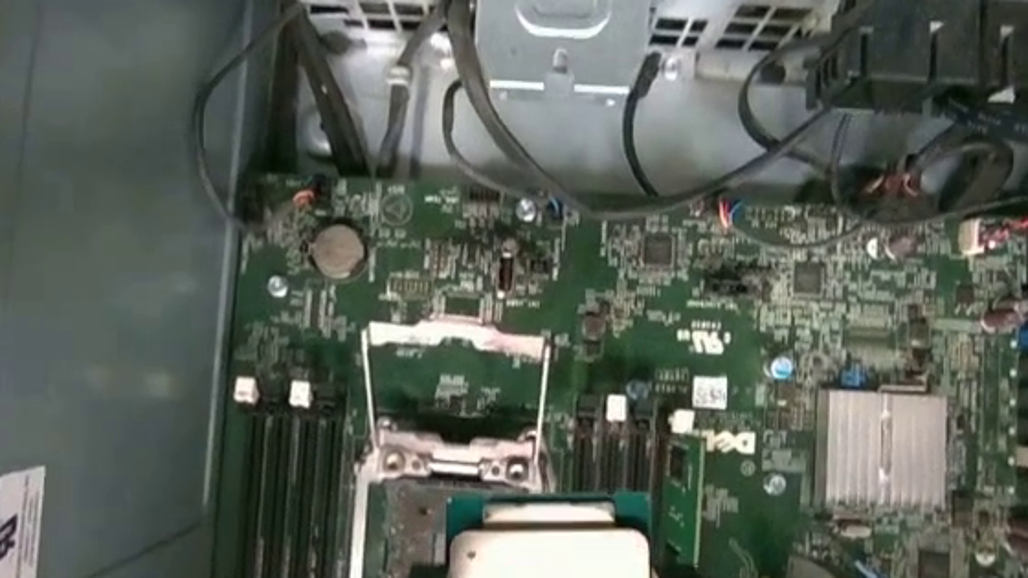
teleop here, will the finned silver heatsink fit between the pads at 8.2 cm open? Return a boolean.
true
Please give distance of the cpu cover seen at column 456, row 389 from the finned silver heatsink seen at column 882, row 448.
~16 cm
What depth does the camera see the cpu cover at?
Around 28 cm.
